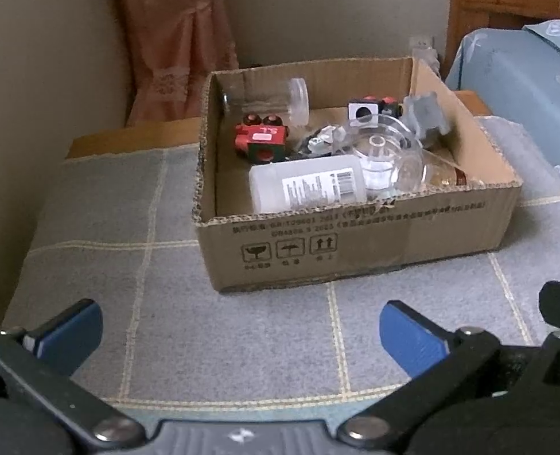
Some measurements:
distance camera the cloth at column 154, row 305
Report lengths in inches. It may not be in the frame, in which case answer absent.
12.8 inches
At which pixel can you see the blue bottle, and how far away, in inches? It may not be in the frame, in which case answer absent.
absent
